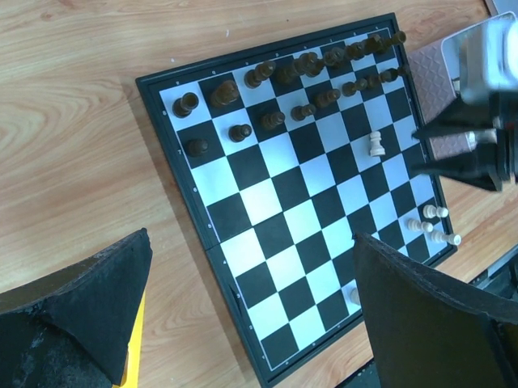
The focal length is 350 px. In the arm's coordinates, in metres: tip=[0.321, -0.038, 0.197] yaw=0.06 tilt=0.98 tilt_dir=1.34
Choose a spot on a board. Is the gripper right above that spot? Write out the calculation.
Board: at (287, 189)
Going straight down, the gripper lands at: (169, 220)
Gap right in the image: about 0.112 m
Gap up in the image: about 0.032 m
Image right, in the arm's axes = (cos(yaw), sin(yaw)) = (cos(0.06), sin(0.06)) = (0.998, 0.060)
Image up, in the arm's axes = (-sin(yaw), cos(yaw)) = (-0.060, 0.998)
Move = gap right * image right + gap up * image up = 0.112 * (0.998, 0.060) + 0.032 * (-0.060, 0.998) = (0.110, 0.039) m
New position = tip + move = (0.321, -0.038) + (0.110, 0.039) = (0.431, 0.001) m
Length of the move = sqrt(0.110^2 + 0.039^2) = 0.117 m
Lined up (within 0.02 m)? 0.117 >= 0.02, so no
